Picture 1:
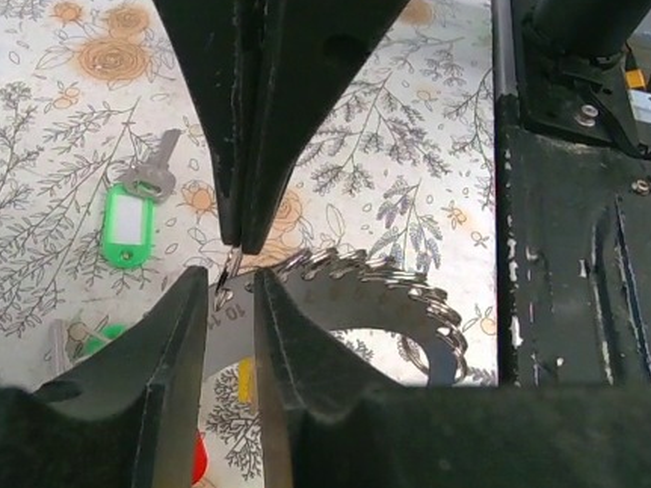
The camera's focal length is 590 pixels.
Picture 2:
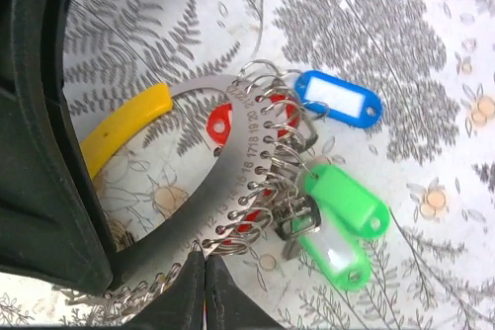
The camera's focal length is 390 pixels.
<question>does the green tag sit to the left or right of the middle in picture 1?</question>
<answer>left</answer>
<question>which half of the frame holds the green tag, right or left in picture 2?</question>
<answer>right</answer>
